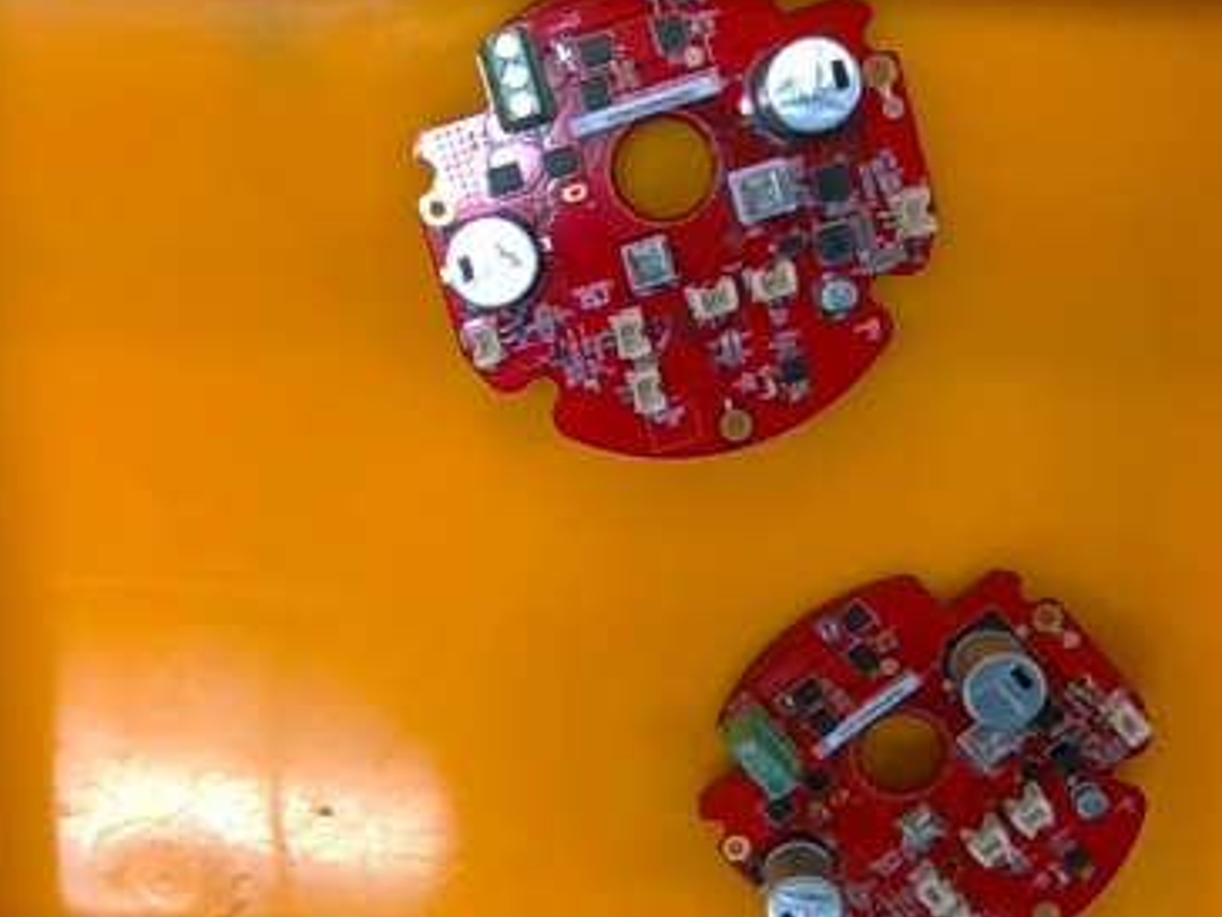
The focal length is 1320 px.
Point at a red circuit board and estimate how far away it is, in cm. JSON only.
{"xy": [770, 300], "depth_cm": 24.2}
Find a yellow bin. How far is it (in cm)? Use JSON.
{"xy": [115, 515], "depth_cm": 27.9}
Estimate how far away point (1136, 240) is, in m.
0.252
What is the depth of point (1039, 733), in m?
0.277
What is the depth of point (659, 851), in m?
0.304
